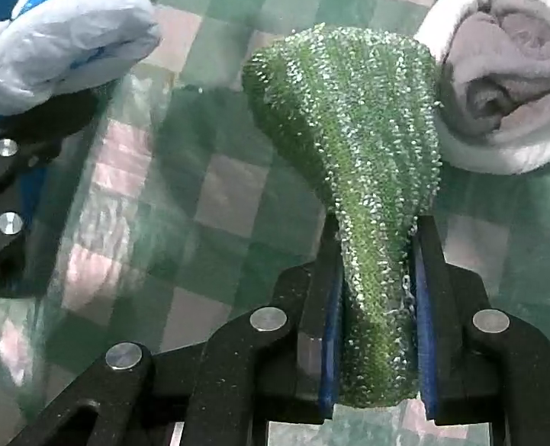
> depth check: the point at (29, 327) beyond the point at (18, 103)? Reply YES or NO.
YES
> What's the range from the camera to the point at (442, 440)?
Its depth is about 19 cm.
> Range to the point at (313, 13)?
The depth is 23 cm.
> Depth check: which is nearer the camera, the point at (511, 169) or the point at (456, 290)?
The point at (456, 290), by the look of it.
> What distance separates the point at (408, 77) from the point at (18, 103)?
Roughly 12 cm.
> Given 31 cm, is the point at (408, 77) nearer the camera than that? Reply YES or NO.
YES
